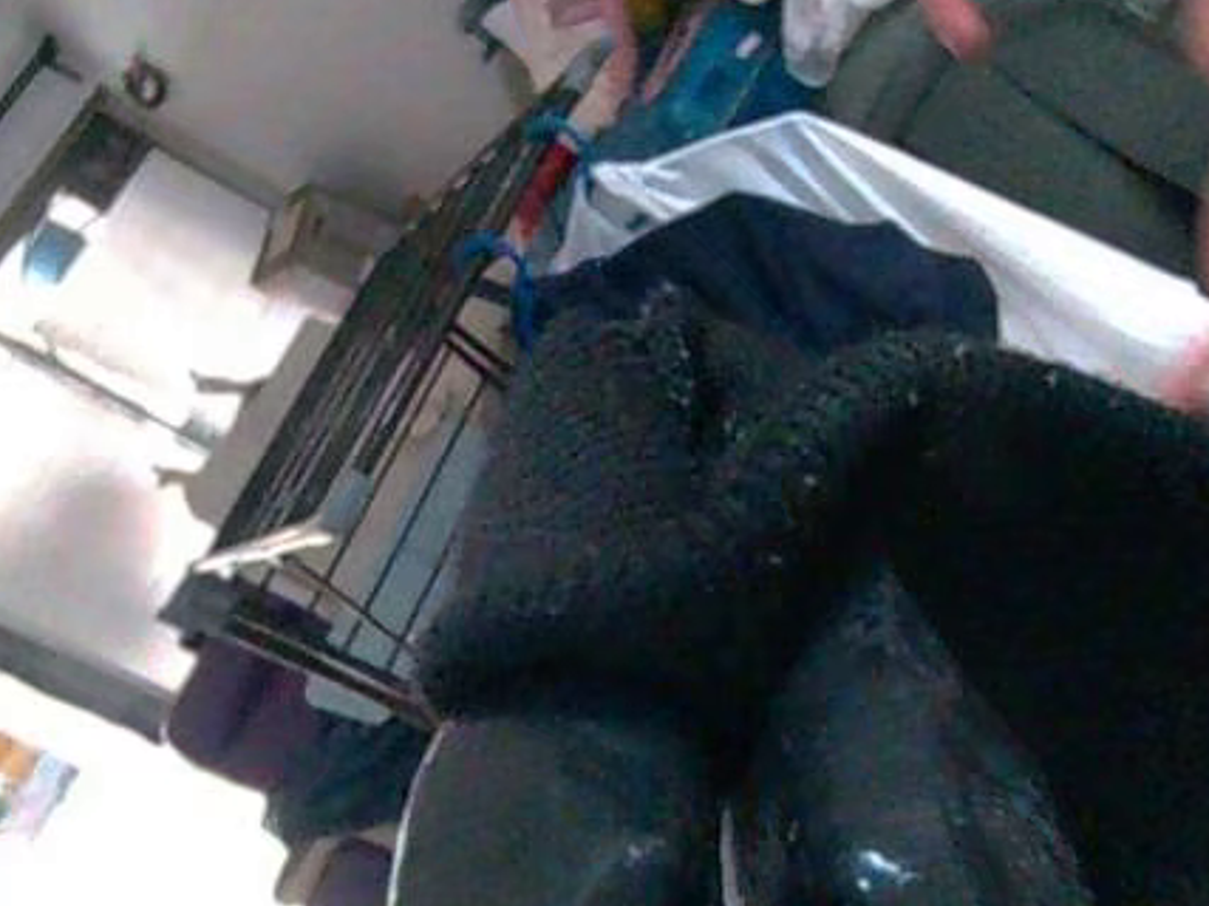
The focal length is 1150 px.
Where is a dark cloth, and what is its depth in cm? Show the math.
Position in the image: (791, 273)
Opposite edges: (614, 252), (993, 300)
Size in pixels = sqrt((993 - 614)^2 + (300 - 252)^2) = 382 px
Physical size: about 30.7 cm
Depth = focal length * physical size / size in pixels = 1150 * 30.7 / 382 = 92.4 cm
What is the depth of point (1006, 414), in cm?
7.4
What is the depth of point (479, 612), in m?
0.061
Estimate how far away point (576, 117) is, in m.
1.530
